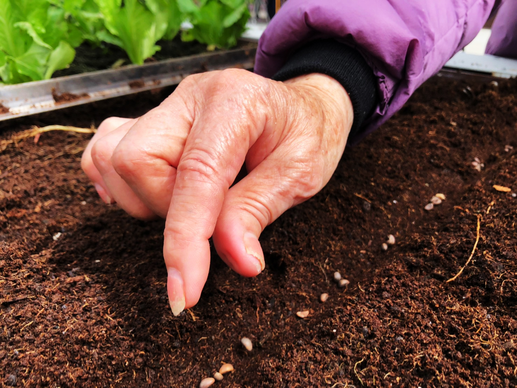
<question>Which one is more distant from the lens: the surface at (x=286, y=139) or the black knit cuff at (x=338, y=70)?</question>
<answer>the black knit cuff at (x=338, y=70)</answer>
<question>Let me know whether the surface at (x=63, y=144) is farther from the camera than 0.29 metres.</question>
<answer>Yes</answer>
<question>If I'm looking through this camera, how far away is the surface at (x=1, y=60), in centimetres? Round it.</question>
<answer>41 centimetres or so.</answer>
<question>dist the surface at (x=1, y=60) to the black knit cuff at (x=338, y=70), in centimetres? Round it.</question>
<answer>Somewhere around 33 centimetres.</answer>
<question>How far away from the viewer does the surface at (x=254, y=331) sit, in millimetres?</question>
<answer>Roughly 243 millimetres.</answer>
